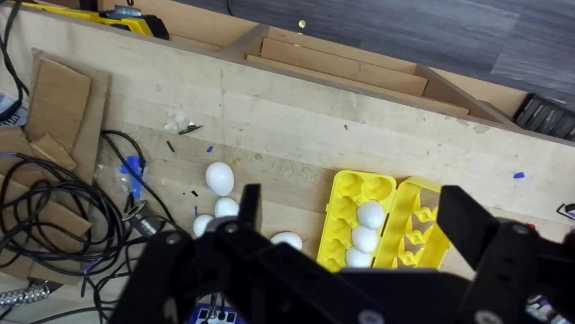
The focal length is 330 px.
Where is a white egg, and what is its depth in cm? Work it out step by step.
Pixel: (218, 172)
Endpoints: (219, 161), (219, 195)
Size in pixels = 195 − 161 = 34 px
Actual size ≈ 5.8 cm
Depth = focal length × actual size ÷ size in pixels = 330 × 5.8 ÷ 34 = 56.3 cm
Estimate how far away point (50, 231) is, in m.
0.598
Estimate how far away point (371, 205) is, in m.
0.547
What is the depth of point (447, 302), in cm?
8.4
